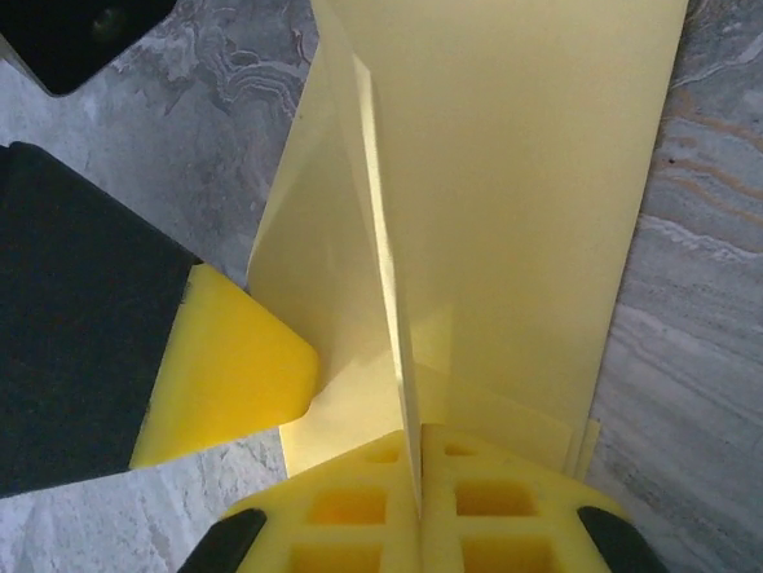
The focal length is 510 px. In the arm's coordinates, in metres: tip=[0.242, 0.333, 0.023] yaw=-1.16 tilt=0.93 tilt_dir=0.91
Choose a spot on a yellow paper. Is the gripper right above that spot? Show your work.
Yellow paper: at (519, 67)
Going straight down, the gripper lands at: (438, 453)
Gap right in the image ≈ 0.025 m
Gap up in the image ≈ 0.077 m
Image right, in the arm's axes = (cos(yaw), sin(yaw)) = (cos(-1.16), sin(-1.16)) = (0.399, -0.917)
Image up, in the arm's axes = (-sin(yaw), cos(yaw)) = (0.917, 0.399)
Move = gap right × image right + gap up × image up = 0.025 × (0.399, -0.917) + 0.077 × (0.917, 0.399) = (0.081, 0.008) m
New position = tip + move = (0.242, 0.333) + (0.081, 0.008) = (0.323, 0.341) m
Distance to move = √(0.081² + 0.008²) = 0.081 m
Lined up (within 0.02 m)? 0.081 ≥ 0.02, so no
